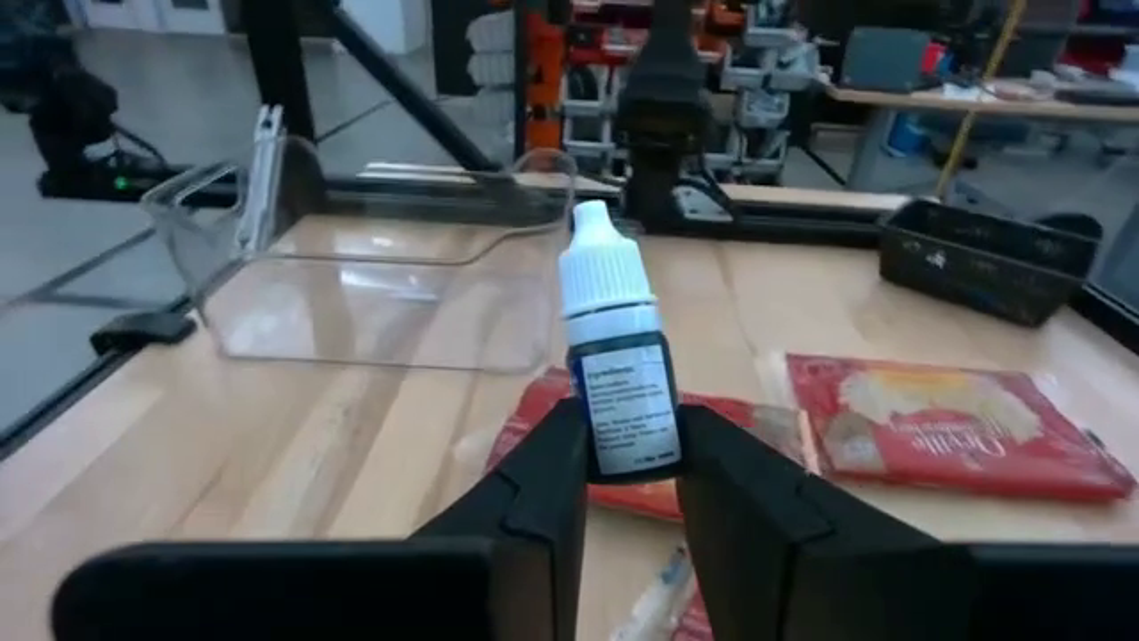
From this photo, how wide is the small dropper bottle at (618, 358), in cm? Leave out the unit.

1.7

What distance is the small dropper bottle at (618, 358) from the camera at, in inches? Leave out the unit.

3.9

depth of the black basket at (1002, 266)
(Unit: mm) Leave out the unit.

452

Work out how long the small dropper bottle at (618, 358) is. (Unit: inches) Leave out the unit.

2.1

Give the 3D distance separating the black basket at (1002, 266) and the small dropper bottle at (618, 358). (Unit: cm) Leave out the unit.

48.9

